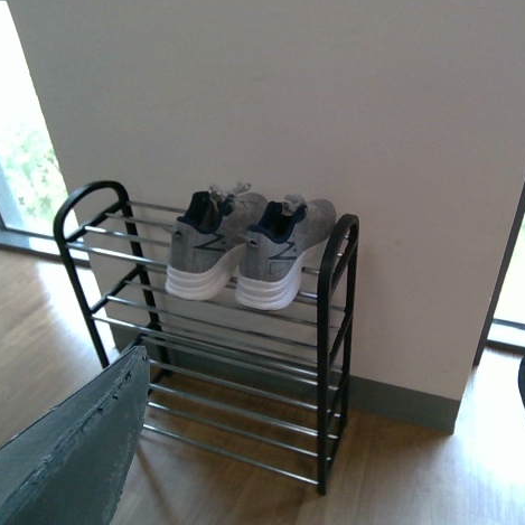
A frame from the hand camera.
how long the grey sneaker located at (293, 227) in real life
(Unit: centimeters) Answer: 15.9 centimeters.
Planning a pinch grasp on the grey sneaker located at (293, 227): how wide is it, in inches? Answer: 3.2 inches.
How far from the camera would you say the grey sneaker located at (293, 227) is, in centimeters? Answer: 56.5 centimeters.
